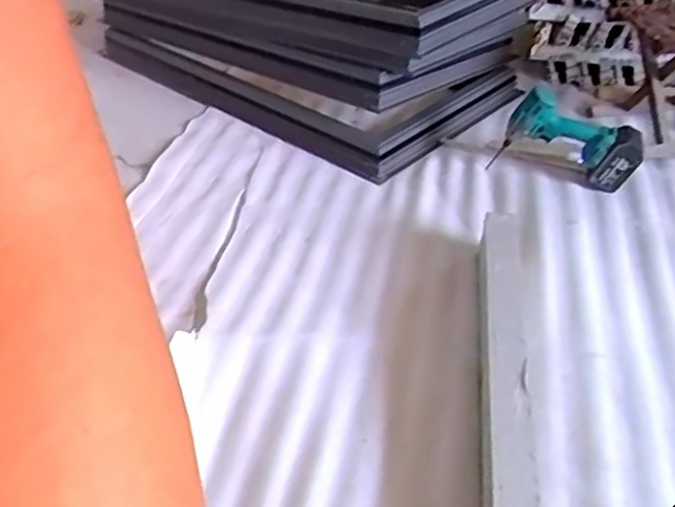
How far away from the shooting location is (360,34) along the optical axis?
151.2 cm

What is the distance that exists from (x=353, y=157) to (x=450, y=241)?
0.36m

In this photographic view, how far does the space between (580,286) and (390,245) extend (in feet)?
1.15

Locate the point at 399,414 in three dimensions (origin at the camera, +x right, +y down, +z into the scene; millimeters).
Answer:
(89, 231, 1013)

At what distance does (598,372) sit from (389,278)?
0.38m

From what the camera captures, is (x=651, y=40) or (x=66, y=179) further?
(x=651, y=40)

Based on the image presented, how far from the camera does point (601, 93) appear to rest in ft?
5.98

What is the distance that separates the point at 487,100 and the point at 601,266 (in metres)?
0.68

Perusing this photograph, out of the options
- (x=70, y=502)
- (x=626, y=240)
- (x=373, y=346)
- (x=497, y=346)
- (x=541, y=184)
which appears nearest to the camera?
(x=70, y=502)

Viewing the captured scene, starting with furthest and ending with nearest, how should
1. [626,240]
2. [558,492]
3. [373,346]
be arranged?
[626,240] > [373,346] > [558,492]

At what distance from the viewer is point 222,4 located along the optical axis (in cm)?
182.6

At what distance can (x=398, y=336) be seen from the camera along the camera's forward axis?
1139 mm

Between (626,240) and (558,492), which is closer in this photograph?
(558,492)

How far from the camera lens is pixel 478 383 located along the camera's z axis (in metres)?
1.00

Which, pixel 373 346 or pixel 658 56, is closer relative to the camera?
pixel 373 346

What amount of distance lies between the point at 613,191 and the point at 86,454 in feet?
4.84

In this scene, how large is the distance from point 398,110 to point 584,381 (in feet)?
2.58

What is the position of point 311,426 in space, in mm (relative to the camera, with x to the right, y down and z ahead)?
(-37, 248, 1009)

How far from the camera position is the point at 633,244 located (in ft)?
4.23

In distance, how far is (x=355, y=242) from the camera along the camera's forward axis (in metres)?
1.38

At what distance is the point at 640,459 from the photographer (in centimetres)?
93.2

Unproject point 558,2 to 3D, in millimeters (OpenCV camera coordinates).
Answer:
(578, -656, 1848)

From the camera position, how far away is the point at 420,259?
126.3 cm
